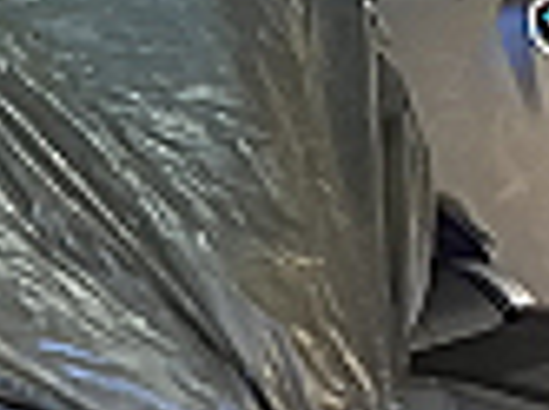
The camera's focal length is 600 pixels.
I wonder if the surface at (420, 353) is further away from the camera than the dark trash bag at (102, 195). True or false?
true
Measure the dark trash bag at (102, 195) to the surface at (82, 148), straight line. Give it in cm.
They're about 1.5 centimetres apart.
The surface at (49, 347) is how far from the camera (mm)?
That's 130 millimetres.
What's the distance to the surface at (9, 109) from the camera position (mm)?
I'd say 157 millimetres.
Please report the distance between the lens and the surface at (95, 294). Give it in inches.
About 5.3 inches.
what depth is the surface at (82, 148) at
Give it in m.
Depth: 0.151 metres.
